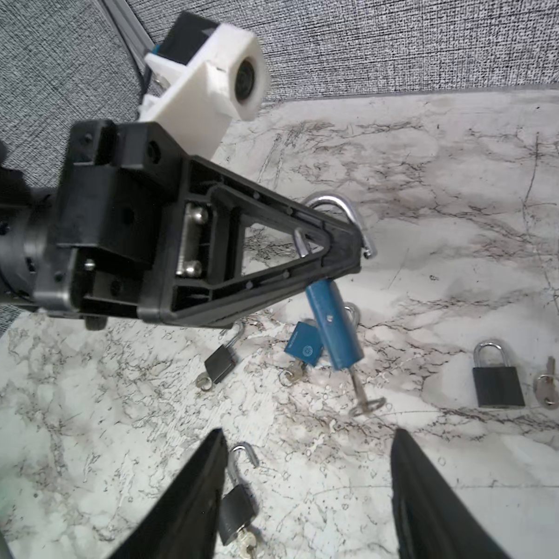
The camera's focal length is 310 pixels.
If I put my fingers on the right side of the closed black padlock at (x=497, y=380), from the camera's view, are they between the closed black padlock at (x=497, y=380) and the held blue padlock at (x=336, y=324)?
No.

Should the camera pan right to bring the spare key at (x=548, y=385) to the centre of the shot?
Yes.

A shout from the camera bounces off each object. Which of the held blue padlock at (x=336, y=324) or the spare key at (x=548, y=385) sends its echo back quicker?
The held blue padlock.

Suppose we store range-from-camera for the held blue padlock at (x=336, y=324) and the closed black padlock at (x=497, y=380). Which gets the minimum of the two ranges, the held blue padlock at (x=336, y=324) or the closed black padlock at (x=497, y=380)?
The held blue padlock.

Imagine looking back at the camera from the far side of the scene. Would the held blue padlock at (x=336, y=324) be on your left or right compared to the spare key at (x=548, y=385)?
Right.

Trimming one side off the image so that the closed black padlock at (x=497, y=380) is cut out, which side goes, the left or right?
Right.

